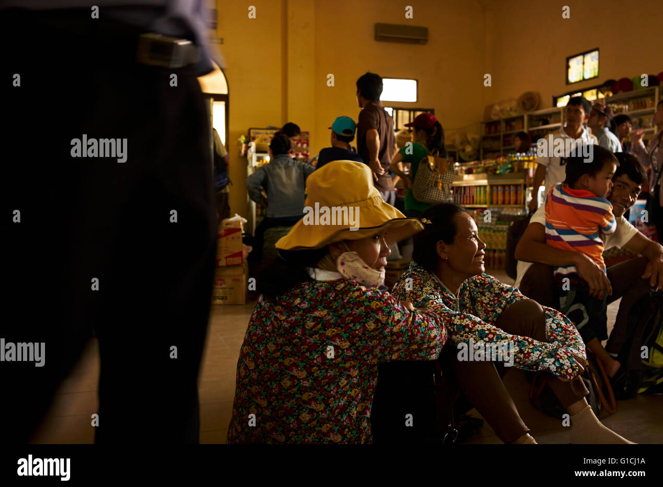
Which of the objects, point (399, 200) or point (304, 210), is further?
point (399, 200)

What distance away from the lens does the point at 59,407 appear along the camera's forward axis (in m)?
2.14

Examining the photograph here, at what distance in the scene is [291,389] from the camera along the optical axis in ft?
4.51

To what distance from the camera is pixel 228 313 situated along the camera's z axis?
421 cm

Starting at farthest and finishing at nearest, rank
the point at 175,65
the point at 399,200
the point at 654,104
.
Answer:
the point at 654,104
the point at 399,200
the point at 175,65

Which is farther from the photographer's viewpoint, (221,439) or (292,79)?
(292,79)

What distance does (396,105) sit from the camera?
10740 mm

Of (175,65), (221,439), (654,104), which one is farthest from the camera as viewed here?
(654,104)

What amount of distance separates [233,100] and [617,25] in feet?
20.4

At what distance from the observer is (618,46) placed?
27.2ft

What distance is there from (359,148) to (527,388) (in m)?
1.99

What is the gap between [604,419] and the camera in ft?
7.12

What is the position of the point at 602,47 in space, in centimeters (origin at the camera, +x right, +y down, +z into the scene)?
(426, -309, 861)

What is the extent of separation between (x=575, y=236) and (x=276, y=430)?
163 cm

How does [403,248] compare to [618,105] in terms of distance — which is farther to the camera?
[618,105]

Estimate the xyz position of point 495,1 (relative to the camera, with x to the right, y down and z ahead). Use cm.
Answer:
(333, -491, 1108)

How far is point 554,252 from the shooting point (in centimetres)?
237

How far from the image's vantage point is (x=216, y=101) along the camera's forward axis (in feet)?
31.2

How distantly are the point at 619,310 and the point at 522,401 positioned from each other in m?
0.64

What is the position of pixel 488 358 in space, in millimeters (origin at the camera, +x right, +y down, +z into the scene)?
(468, 342, 1632)

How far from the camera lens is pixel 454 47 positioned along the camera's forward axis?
36.2 ft

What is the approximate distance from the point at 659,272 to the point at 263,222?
311 centimetres

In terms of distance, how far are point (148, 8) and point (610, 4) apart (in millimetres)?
9595
